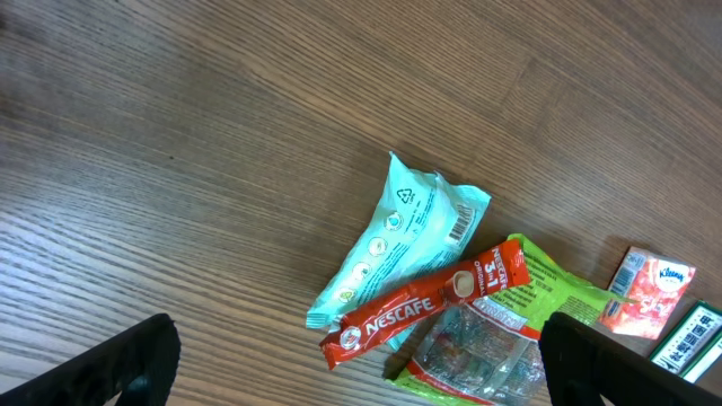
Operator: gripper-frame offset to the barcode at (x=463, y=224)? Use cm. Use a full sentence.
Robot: Measured from the fingertips in the gripper frame, the barcode at (x=463, y=224) lies 6.7 cm to the right, 4.6 cm down and 14.0 cm forward.
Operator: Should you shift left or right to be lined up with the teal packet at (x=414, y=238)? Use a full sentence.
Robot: Relative to the gripper, the teal packet at (x=414, y=238) is on the right.
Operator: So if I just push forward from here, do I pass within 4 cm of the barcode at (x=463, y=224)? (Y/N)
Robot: N
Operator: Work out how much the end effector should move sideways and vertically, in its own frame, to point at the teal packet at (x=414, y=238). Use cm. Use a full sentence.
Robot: The sideways and vertical offset from the gripper's axis to the teal packet at (x=414, y=238) is 3.4 cm to the right and 4.8 cm down.
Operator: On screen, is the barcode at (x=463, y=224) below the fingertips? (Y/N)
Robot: N.
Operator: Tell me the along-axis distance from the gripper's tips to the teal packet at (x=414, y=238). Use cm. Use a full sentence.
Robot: Along the tool axis, the teal packet at (x=414, y=238) sits beyond the tool tip by 12.6 cm.
